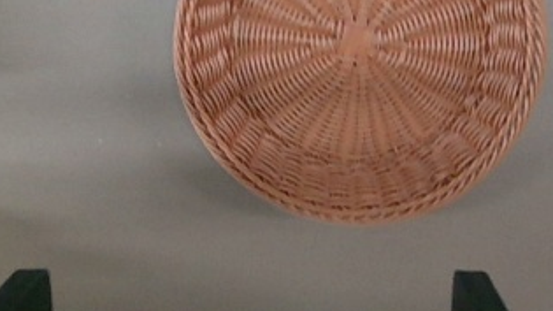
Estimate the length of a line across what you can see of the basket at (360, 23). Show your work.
True size ~ 29.1 cm
Opposite edges: (176, 39), (545, 39)
Apparent size = 545 - 176 = 369 px
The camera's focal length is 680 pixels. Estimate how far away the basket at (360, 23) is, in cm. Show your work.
Depth = focal length * true size / apparent size = 680 * 29.1 / 369 = 53.6 cm
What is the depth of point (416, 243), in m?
0.622
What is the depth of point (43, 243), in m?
0.627
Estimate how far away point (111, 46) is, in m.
0.597
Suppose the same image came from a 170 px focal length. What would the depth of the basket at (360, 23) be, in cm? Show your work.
Depth = focal length * true size / apparent size = 170 * 29.1 / 369 = 13.4 cm
